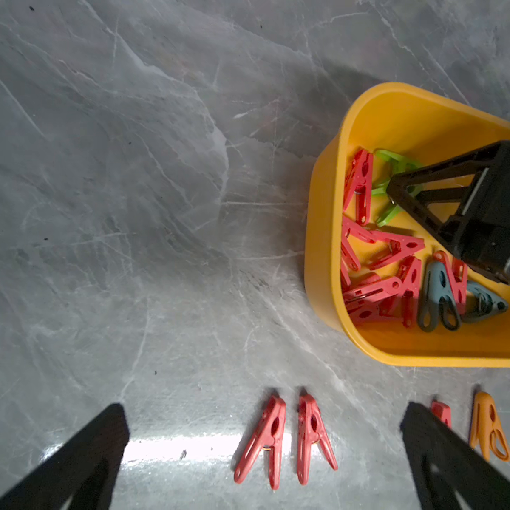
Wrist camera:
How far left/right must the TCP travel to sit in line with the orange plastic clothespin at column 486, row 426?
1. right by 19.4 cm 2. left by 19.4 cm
1
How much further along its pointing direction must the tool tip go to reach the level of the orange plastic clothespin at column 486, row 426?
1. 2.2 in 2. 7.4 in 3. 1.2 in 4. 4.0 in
4
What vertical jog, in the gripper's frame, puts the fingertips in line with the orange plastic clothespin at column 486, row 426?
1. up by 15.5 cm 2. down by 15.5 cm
2
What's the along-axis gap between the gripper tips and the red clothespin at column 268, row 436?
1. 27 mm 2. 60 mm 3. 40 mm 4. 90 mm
2
